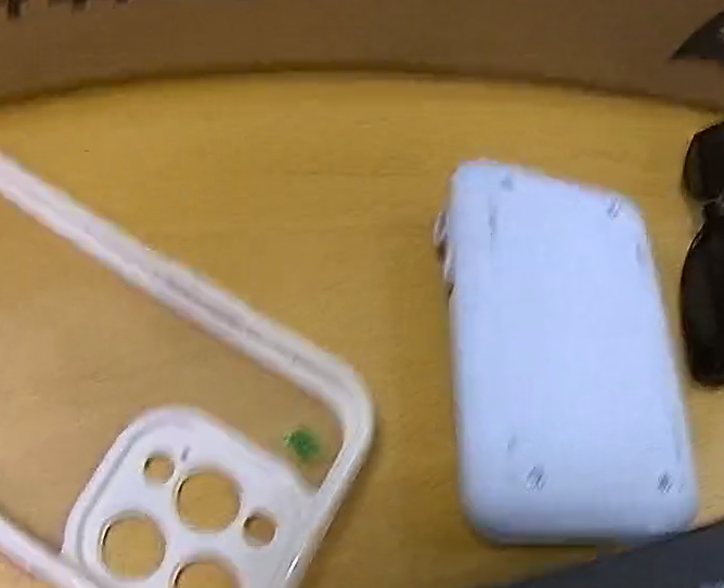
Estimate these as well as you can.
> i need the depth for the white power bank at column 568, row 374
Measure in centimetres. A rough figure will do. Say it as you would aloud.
fifteen centimetres
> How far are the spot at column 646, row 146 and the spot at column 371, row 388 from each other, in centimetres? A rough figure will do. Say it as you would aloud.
sixteen centimetres
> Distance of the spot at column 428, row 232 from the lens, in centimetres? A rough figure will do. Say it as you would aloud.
nineteen centimetres
